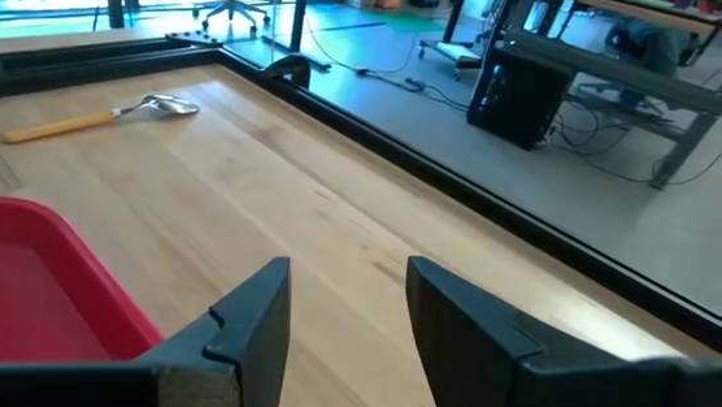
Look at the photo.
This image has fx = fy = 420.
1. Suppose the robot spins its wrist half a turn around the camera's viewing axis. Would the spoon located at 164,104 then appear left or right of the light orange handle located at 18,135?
left
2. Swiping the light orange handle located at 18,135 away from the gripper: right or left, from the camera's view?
left
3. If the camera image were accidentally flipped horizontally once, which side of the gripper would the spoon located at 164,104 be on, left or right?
right
